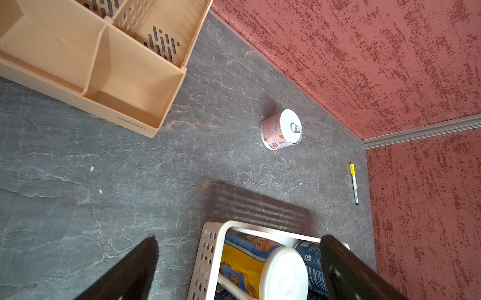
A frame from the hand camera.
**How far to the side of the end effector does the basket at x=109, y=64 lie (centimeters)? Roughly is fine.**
Maybe 17cm to the left.

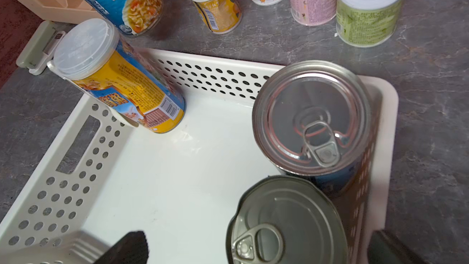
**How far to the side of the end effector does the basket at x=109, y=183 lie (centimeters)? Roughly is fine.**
Maybe 20cm to the left.

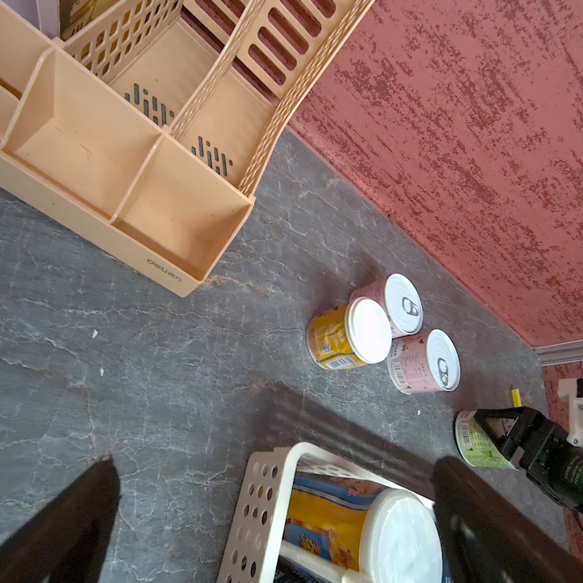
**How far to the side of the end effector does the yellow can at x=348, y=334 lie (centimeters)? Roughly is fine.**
Maybe 7cm to the right.

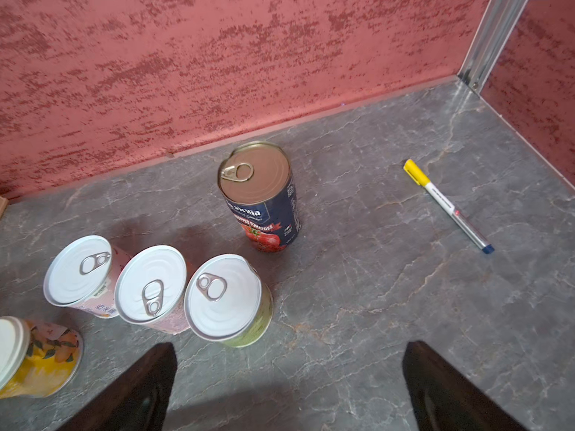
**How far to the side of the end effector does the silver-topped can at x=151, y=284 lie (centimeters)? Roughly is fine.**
Maybe 14cm to the left.

